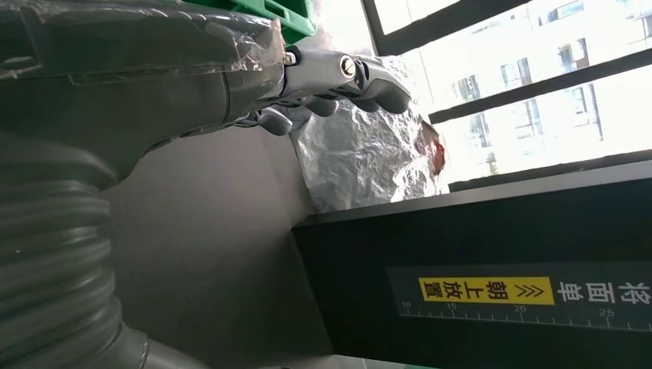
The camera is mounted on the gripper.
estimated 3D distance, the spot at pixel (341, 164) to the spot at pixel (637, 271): 283 mm
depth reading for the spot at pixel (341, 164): 411 mm
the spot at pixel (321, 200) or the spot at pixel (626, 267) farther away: the spot at pixel (321, 200)
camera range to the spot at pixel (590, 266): 220 mm
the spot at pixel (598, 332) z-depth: 228 mm
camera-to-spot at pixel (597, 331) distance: 228 mm
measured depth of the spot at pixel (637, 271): 207 mm
